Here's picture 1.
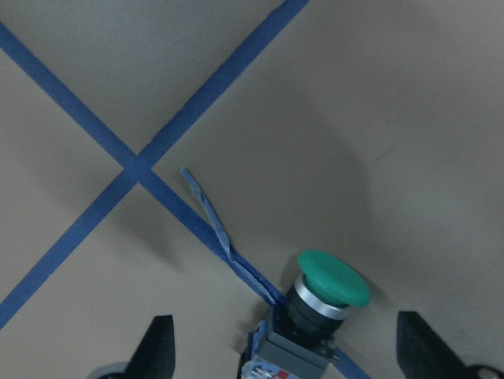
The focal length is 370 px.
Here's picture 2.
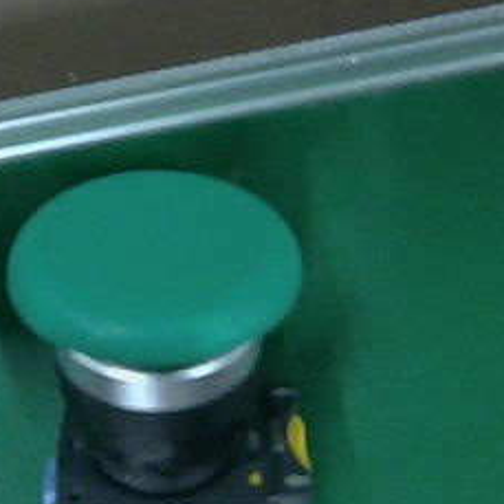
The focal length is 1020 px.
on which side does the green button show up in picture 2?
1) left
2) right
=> 1
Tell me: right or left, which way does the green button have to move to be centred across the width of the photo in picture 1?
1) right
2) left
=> 2
